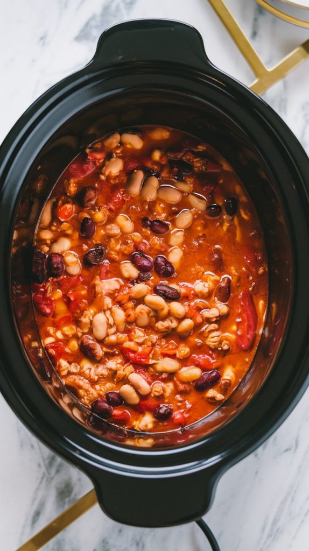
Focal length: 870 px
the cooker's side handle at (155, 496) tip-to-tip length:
0.084 meters
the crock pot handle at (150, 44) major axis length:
0.077 meters
